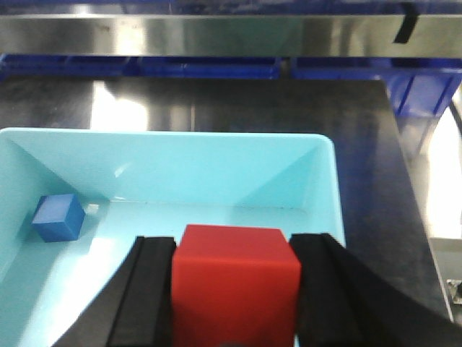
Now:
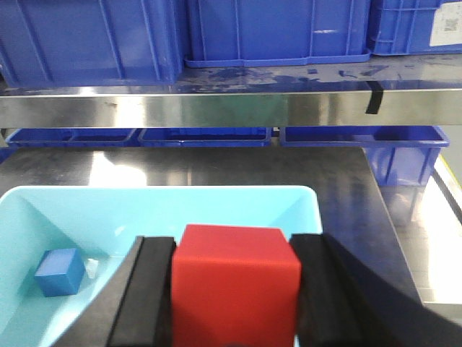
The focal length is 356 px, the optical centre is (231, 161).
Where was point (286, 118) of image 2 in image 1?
[302, 47]
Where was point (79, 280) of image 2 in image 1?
[79, 226]
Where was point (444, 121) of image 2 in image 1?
out of view
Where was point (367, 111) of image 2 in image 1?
[395, 40]
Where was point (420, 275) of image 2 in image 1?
[424, 208]
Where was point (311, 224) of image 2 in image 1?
[326, 178]
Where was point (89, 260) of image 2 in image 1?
[89, 205]
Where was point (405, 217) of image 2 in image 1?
[413, 150]
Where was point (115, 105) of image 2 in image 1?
[108, 29]
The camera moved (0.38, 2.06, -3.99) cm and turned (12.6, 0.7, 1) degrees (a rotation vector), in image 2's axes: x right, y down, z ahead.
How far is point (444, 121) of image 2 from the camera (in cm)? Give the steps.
In image 1: out of view, so can't triangulate
Estimated depth: about 54.8 cm
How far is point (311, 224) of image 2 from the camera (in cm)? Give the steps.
In image 1: (326, 178)
Lens distortion: small
Without the rotation = (326, 178) rotated by (-12.6, -0.7, -1) degrees = (326, 257)
Parallax in y = 257 - 224 = 33 px
Pixels from centre = 257 - 161 = 96 px
Depth = (focal length * move down - pixels from centre * move ahead) / parallax = (356 * 2.06 - 96 * (-3.99)) / 33 = (733.36 - (-383.04)) / 33 = 1116.4 / 33 = 33.8 cm
